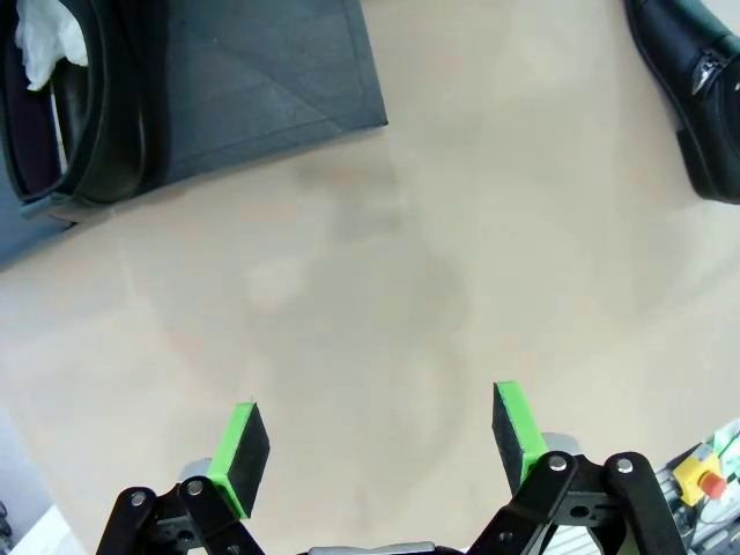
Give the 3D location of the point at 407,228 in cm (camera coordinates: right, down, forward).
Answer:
(2.6, -4.1, 30.3)

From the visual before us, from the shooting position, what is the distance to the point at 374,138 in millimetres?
292

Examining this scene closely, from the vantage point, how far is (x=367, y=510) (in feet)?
1.112

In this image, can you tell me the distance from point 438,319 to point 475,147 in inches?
5.25

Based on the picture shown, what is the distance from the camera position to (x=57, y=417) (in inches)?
12.31

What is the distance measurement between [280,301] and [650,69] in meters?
0.388

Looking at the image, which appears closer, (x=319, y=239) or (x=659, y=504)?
(x=659, y=504)

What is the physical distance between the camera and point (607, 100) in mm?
294

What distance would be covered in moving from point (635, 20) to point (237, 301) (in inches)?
16.74

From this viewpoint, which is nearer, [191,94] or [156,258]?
[191,94]

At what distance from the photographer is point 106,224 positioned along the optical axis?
0.290 metres

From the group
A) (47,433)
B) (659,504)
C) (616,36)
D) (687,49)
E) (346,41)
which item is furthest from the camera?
(47,433)

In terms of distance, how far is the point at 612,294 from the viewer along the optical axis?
1.048ft

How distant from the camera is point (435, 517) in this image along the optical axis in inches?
13.53

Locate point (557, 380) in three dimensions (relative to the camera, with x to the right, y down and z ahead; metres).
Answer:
(0.159, 0.082, 0.328)

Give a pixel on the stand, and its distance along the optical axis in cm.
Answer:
[267,82], 21.7 cm

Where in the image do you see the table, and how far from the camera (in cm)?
(382, 289), 30.9 cm

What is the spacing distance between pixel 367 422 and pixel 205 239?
0.626 ft

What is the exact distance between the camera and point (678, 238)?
0.315 meters
